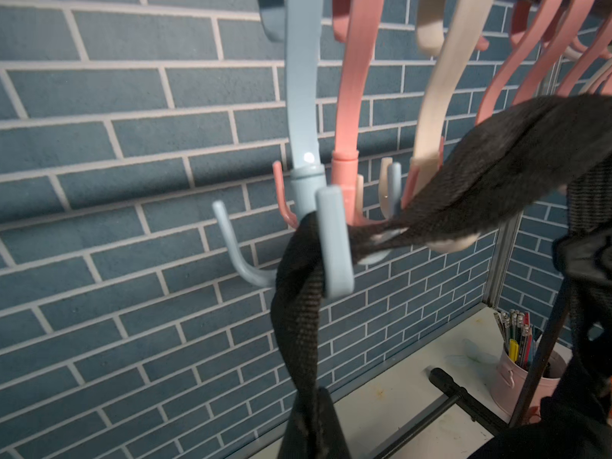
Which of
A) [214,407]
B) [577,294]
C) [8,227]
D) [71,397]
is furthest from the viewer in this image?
[214,407]

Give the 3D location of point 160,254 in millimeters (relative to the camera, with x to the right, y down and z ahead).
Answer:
(-184, 30, 328)

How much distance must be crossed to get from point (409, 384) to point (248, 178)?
52.9cm

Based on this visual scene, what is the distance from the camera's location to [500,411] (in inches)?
18.76

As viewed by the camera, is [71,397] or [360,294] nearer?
[71,397]

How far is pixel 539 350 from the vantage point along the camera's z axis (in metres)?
0.36

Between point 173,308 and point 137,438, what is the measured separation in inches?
8.37

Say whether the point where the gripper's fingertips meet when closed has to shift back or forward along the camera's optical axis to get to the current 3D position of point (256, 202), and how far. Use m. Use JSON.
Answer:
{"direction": "forward", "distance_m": 0.274}

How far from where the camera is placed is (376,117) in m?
0.41

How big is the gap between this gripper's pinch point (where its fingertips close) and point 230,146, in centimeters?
29.8

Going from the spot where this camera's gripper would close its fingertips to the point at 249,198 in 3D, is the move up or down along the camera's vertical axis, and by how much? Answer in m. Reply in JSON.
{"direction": "up", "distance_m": 0.094}

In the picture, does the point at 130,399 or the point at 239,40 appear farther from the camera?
the point at 130,399

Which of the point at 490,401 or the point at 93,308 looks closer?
the point at 93,308

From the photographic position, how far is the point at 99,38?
0.25 metres

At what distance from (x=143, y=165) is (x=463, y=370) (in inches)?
28.10

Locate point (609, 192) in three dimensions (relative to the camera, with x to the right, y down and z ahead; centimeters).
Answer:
(12.7, -1.4, 10.5)

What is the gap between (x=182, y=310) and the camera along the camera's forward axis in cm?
36.1

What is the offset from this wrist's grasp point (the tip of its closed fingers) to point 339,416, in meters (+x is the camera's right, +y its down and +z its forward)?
(0.065, 0.296, 0.403)

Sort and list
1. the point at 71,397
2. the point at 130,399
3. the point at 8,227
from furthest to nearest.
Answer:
the point at 130,399
the point at 71,397
the point at 8,227

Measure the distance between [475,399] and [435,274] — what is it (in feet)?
0.83

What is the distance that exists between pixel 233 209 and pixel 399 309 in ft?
1.48

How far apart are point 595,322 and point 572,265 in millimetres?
30

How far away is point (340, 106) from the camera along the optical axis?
0.386 feet

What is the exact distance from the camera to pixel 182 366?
0.38m

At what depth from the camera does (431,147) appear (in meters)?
0.13

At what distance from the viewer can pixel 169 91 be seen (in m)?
0.29

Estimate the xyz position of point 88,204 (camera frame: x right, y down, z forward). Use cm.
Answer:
(-23.2, -2.5, 28.3)
